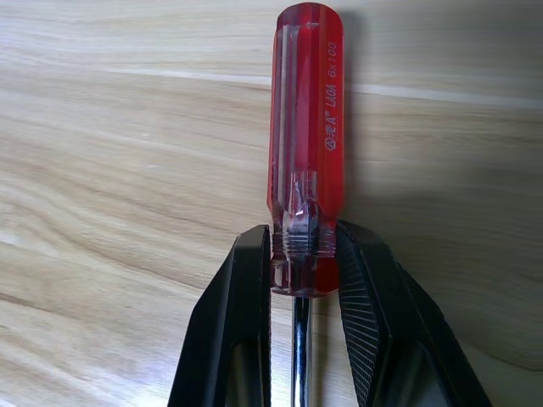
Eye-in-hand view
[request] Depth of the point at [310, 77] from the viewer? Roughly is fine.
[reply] 10 centimetres.
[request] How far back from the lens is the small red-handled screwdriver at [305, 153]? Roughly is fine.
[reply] 10 centimetres.
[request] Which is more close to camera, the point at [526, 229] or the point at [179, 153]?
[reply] The point at [526, 229].
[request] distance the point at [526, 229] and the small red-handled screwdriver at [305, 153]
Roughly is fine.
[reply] 7 centimetres.
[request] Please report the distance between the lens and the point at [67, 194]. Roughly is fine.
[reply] 15 centimetres.
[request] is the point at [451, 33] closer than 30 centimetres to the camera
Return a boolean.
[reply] True
